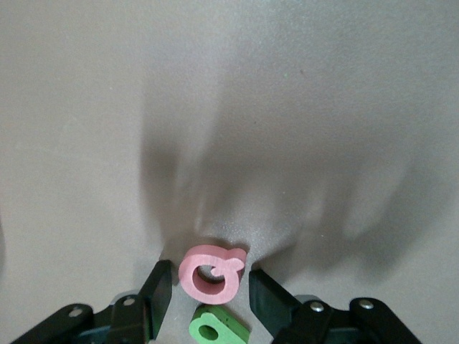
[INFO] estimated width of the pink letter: 3 cm
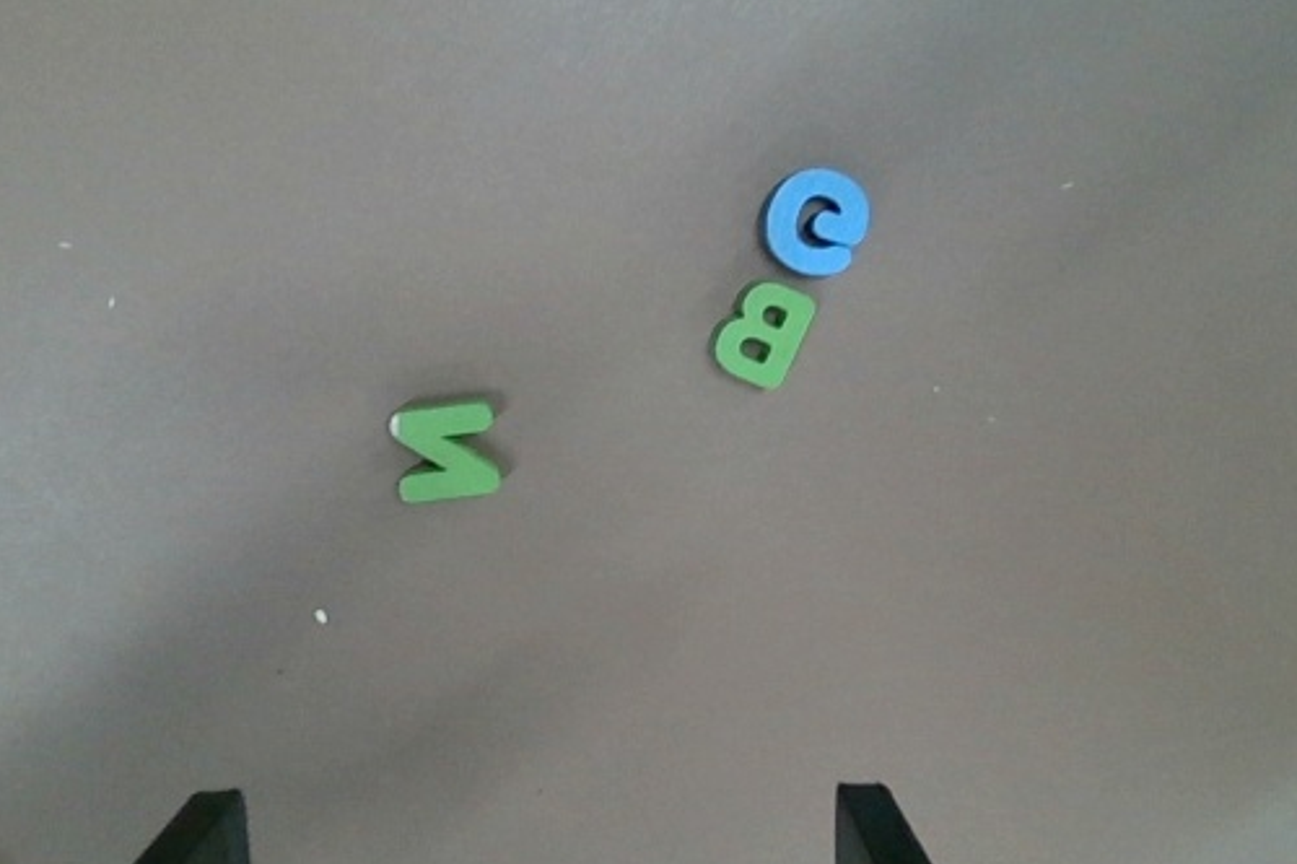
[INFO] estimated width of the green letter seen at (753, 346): 2 cm
